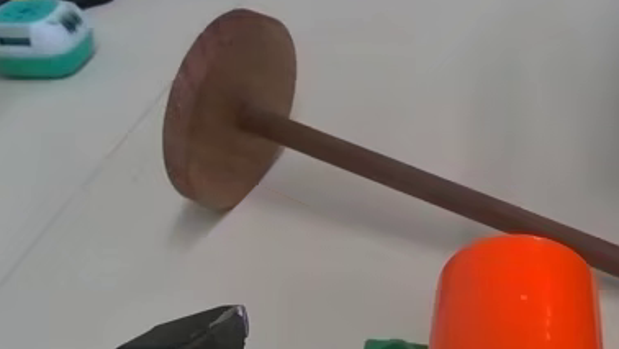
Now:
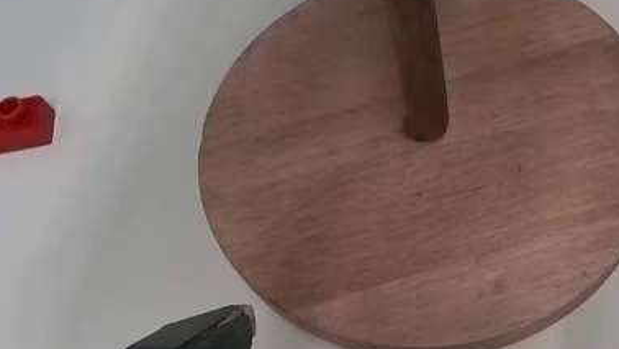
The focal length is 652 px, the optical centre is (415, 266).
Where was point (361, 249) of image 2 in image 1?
out of view
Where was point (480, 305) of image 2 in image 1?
out of view
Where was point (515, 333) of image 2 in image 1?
out of view
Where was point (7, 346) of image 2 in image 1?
out of view
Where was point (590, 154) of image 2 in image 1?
out of view
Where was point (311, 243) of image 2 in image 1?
out of view
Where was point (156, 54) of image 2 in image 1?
out of view
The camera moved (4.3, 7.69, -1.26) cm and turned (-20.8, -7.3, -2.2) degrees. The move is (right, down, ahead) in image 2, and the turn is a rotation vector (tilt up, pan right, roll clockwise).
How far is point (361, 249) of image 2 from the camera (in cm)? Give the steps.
Same point in image 1: out of view, so can't triangulate
Estimated depth ≈ 18.5 cm
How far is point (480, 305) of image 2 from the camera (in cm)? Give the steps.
Same point in image 1: out of view, so can't triangulate
Estimated depth ≈ 17.4 cm
